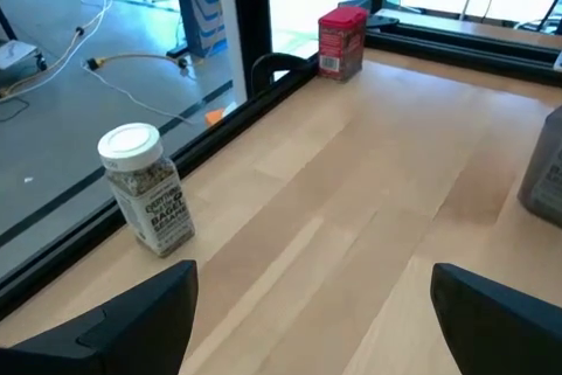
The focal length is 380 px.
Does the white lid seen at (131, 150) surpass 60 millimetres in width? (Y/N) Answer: N.
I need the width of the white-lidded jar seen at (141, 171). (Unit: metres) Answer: 0.051 metres or so.
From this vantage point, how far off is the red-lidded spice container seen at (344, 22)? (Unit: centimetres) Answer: Close to 48.0 centimetres.
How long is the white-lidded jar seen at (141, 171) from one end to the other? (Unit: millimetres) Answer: I'd guess 112 millimetres.
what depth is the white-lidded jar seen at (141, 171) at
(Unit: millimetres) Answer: Roughly 278 millimetres.
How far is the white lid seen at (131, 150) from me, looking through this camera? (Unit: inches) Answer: Its depth is about 10.5 inches.
